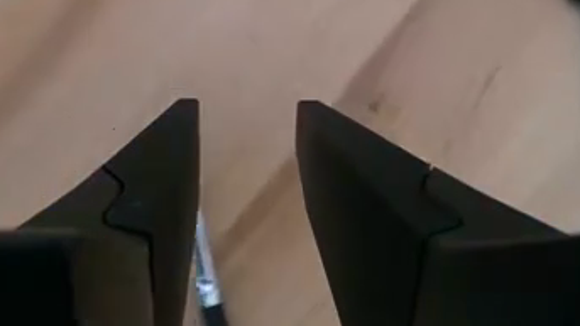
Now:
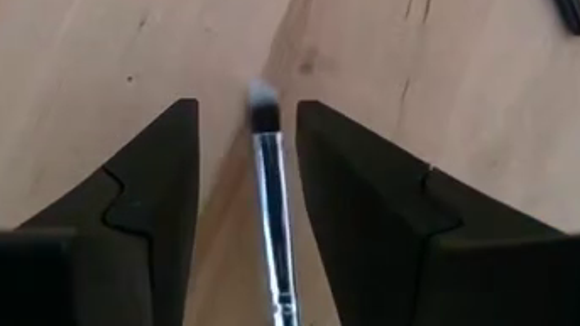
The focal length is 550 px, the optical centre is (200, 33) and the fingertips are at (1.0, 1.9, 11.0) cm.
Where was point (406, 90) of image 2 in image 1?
[449, 148]
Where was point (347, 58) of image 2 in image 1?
[409, 108]
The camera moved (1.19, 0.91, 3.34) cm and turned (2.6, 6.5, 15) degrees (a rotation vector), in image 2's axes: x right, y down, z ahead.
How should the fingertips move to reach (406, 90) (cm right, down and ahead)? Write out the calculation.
Match in image 1: (449, 148)
Lens distortion: small
Corrected for the turn = (449, 148) rotated by (-2.6, -6.5, -15) degrees = (403, 110)
Disparity in y = 110 - 90 = 20 px
Pixels from centre = 110 - 33 = 77 px
Depth = (focal length * move down - pixels from centre * move ahead) / disparity = (550 * 0.91 - 77 * 3.34) / 20 = (500.5 - 257.18) / 20 = 243.32 / 20 = 12.2 cm
Right of the camera = (x - centre x) * depth / focal length = (406 - 200) * 12.2 / 550 = 4.6 cm
Down from the camera = (y - centre y) * depth / focal length = (90 - 33) * 12.2 / 550 = 1.3 cm
From the fingertips = (right, down, depth) - fingertips = (4.6, 1.3, 12.2) - (1.0, 1.9, 11.0) = (3.6, -0.6, 1.2) cm
If I closed now, would that point be between the fingertips? maybe
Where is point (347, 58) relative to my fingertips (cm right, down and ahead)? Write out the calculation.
Match in image 1: (409, 108)
Lens distortion: small
Corrected for the turn = (409, 108) rotated by (-2.6, -6.5, -15) degrees = (357, 83)
Disparity in y = 83 - 58 = 25 px
Pixels from centre = 83 - 33 = 50 px
Depth = (focal length * move down - pixels from centre * move ahead) / disparity = (550 * 0.91 - 50 * 3.34) / 25 = (500.5 - 167) / 25 = 333.5 / 25 = 13.3 cm
Right of the camera = (x - centre x) * depth / focal length = (347 - 200) * 13.3 / 550 = 3.6 cm
Down from the camera = (y - centre y) * depth / focal length = (58 - 33) * 13.3 / 550 = 0.6 cm
From the fingertips = (right, down, depth) - fingertips = (3.6, 0.6, 13.3) - (1.0, 1.9, 11.0) = (2.6, -1.3, 2.3) cm
If I closed now, would that point be between the fingertips? no
